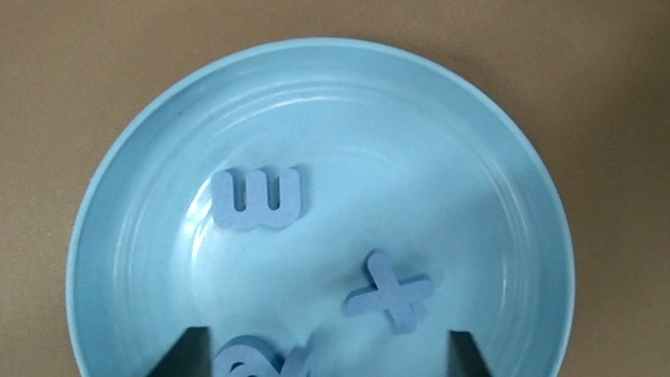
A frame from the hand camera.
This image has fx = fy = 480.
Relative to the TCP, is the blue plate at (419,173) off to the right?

Yes.

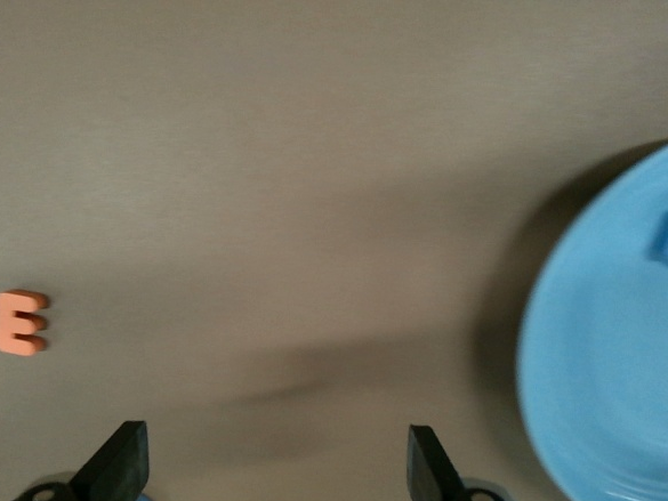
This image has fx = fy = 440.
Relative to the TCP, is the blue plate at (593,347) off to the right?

Yes.

